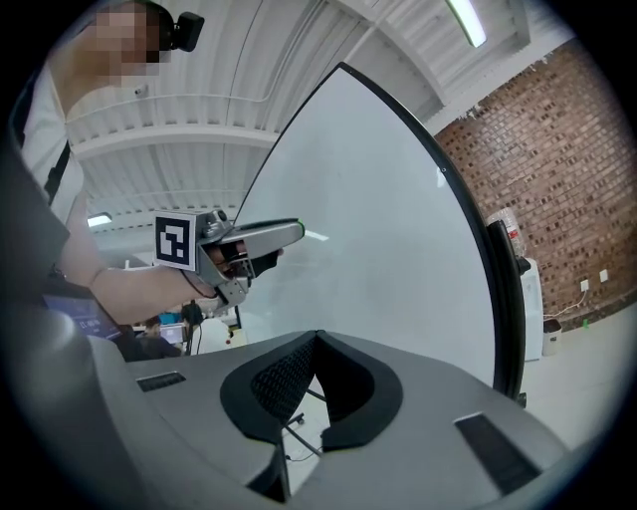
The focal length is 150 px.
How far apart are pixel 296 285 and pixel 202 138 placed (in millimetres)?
2254

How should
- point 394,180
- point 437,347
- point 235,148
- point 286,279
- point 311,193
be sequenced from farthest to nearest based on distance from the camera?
point 235,148, point 286,279, point 311,193, point 394,180, point 437,347

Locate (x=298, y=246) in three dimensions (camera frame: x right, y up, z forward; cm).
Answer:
(-6.9, 2.2, 49.6)

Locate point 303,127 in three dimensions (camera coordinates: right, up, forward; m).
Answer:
(-0.061, 0.484, 0.482)

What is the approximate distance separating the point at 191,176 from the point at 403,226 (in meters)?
3.110

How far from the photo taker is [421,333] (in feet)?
0.723

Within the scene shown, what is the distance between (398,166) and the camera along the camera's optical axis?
0.812ft

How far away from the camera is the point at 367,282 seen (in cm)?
30.8

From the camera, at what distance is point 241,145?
1.811 m

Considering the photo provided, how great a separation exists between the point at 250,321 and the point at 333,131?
1.127 meters

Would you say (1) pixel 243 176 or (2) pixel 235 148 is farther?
(1) pixel 243 176

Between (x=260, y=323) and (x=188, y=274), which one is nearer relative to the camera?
(x=188, y=274)

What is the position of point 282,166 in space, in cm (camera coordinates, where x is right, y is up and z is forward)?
(-15.9, 37.4, 59.1)

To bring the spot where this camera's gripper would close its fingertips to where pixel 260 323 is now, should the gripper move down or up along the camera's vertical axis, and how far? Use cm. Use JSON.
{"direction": "down", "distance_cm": 35.1}

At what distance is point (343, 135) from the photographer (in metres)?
0.344

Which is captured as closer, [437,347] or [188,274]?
[188,274]

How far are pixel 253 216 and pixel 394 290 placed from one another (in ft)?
2.736

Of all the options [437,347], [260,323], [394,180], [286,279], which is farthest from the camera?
[260,323]

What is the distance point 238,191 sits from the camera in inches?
106.43

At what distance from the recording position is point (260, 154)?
6.806ft

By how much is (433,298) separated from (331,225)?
0.277 meters

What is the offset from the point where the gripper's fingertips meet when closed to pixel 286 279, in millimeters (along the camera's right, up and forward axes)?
(-117, -46, 451)

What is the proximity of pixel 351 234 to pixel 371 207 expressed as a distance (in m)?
0.075

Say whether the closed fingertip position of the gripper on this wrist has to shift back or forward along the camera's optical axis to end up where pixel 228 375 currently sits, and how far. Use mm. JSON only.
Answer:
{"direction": "back", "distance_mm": 53}

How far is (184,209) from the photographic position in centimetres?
254.4

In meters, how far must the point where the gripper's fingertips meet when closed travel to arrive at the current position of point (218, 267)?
0.134

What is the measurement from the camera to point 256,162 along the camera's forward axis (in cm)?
220.3
